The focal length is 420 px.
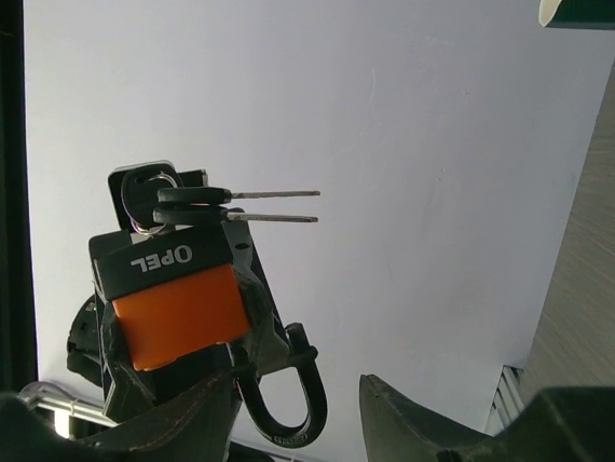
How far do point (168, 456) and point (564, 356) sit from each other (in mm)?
500

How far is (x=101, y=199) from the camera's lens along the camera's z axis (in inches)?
23.21

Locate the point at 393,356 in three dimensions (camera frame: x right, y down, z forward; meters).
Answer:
(0.122, 0.179, 0.600)

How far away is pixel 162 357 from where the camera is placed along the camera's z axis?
126 millimetres

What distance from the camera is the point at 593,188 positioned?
47.9cm

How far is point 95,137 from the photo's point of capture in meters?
0.570

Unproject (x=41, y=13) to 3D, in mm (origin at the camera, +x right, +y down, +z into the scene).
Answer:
(-350, -286, 546)

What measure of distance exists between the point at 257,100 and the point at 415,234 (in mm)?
267

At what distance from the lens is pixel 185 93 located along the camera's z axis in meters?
0.540

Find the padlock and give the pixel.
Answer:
(178, 312)

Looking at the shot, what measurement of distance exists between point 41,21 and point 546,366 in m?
0.769

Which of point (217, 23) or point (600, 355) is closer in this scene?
point (600, 355)

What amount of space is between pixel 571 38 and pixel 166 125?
1.595 ft

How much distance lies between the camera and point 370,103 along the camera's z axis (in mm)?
515

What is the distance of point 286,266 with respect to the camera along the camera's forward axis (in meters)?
0.585

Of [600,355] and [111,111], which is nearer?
[600,355]

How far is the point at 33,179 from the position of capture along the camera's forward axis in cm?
59.9
